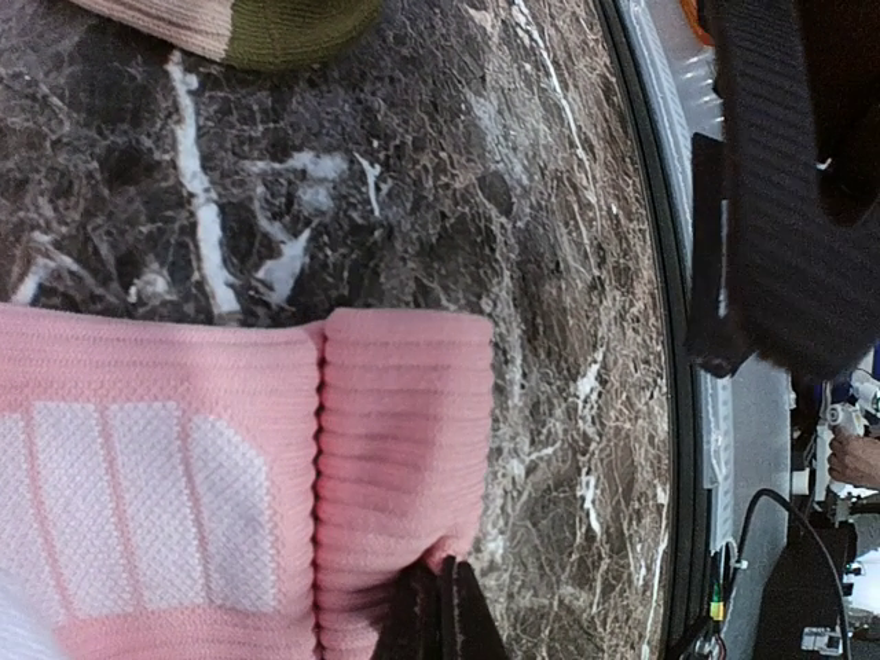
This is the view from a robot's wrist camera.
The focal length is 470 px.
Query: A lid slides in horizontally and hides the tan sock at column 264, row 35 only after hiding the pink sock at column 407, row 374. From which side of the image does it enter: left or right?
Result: Right.
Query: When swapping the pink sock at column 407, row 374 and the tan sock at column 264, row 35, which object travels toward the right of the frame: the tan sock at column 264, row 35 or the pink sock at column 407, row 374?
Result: The tan sock.
